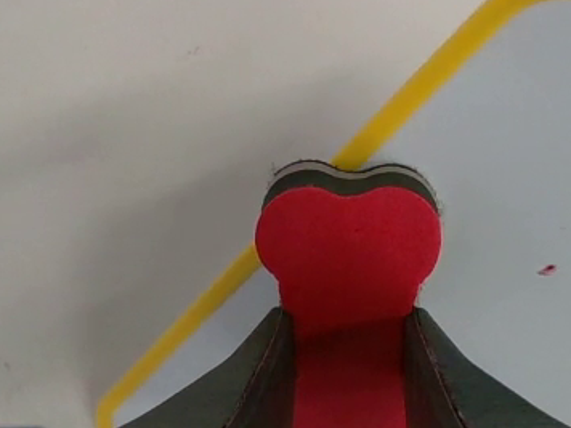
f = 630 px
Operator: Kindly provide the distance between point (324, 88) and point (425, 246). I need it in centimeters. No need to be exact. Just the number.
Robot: 14
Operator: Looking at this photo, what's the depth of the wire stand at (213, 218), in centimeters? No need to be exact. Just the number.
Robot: not in frame
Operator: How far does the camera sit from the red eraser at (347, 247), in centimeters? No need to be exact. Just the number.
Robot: 13
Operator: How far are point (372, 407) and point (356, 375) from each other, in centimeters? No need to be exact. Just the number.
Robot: 1
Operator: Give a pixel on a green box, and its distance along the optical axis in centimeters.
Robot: can't see any green box
